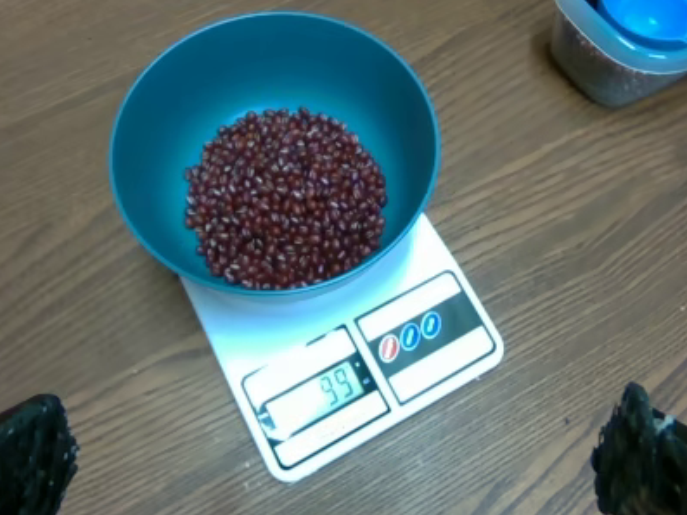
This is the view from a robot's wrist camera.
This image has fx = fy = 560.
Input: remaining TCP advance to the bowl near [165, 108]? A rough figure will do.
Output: ~25 centimeters
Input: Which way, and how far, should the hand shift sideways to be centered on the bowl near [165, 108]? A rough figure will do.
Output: 10 centimeters to the left
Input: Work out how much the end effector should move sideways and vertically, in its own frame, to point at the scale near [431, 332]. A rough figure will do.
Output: 5 centimeters to the right, 13 centimeters down
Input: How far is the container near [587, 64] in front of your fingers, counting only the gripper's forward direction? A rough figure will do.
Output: ~34 centimeters
